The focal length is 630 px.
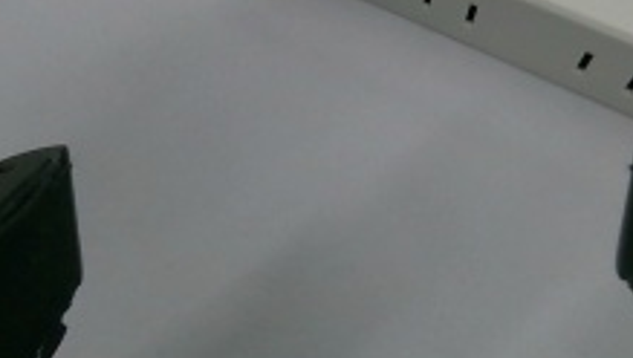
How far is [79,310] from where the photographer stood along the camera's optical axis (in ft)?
0.477

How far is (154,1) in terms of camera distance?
18.4 cm

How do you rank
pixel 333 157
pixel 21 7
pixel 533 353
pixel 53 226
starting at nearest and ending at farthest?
1. pixel 53 226
2. pixel 533 353
3. pixel 333 157
4. pixel 21 7

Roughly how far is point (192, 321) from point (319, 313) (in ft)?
0.095

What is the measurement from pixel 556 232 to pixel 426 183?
0.033m

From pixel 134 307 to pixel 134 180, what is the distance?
3.3 cm

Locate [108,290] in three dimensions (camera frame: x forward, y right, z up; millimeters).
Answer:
(147, -49, -26)

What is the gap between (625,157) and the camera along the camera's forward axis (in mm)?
163

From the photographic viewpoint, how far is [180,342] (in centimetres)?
14.3

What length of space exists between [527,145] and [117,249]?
0.350 feet

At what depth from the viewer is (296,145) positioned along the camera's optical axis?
0.164m

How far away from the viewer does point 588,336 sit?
14.4cm

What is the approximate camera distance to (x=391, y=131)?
0.166 m

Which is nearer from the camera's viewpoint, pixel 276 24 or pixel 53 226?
pixel 53 226

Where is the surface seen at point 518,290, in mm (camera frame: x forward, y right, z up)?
(148, 46, -25)

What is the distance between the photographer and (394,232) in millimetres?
154

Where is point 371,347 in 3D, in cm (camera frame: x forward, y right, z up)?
(14.3, 1.2, -3.7)

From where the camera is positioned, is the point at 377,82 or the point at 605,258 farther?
the point at 377,82

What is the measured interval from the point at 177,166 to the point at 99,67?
40 mm

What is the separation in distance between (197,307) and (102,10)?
0.315 ft

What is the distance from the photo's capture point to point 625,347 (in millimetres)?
143

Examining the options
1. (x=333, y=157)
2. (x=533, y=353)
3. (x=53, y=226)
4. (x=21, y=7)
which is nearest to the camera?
(x=53, y=226)

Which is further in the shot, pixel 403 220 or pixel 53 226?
pixel 403 220
